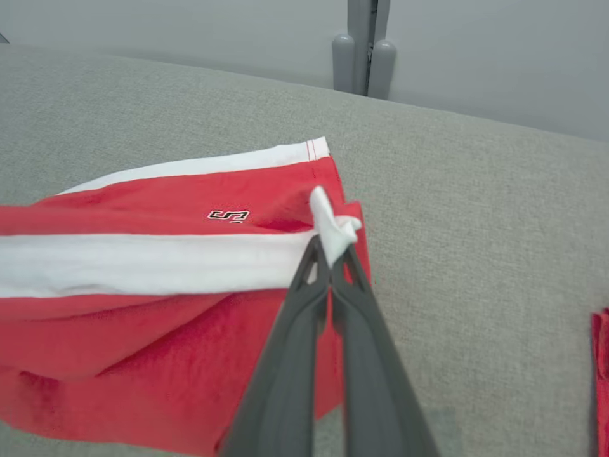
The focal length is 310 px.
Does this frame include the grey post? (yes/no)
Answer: Yes.
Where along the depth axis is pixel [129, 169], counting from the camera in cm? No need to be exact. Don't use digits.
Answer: Twenty-seven centimetres.
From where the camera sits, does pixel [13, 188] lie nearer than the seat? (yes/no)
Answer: No seat in view.
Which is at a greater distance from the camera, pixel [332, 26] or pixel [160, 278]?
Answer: Pixel [332, 26].
